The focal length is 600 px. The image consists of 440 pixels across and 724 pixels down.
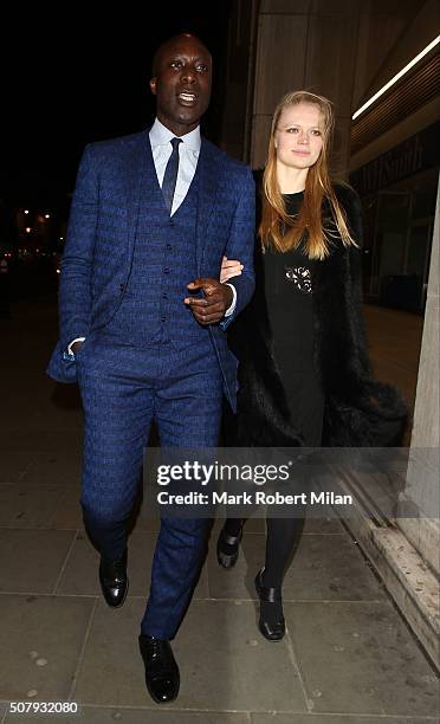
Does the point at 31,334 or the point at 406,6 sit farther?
the point at 31,334

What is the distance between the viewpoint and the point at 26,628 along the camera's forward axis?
2854mm

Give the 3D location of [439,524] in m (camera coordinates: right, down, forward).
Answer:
(1.14, 0.85, 3.14)

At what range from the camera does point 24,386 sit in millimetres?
8102

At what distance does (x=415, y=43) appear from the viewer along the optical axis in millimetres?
11242

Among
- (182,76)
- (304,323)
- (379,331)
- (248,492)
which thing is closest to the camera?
(182,76)

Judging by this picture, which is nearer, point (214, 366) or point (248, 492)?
point (214, 366)

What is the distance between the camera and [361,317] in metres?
2.75

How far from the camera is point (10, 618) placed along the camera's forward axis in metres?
2.93

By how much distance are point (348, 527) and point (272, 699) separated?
1740mm

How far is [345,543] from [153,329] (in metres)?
2.31

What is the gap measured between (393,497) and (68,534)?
6.91 feet

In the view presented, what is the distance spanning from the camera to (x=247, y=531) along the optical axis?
159 inches

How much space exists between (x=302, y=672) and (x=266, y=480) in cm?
88

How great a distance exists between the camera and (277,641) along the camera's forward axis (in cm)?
286

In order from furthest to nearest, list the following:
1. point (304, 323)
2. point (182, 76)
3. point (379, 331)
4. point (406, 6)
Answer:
point (379, 331), point (406, 6), point (304, 323), point (182, 76)

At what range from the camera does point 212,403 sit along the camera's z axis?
8.14ft

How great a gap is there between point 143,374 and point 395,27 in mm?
10721

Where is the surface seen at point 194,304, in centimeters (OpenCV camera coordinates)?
(-9, -20, 214)

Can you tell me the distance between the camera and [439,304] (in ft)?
10.5

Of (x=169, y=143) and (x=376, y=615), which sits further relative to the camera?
(x=376, y=615)

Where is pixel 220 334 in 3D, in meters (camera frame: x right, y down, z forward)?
(0.00, -0.12, 2.49)

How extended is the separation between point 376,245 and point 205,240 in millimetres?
21051
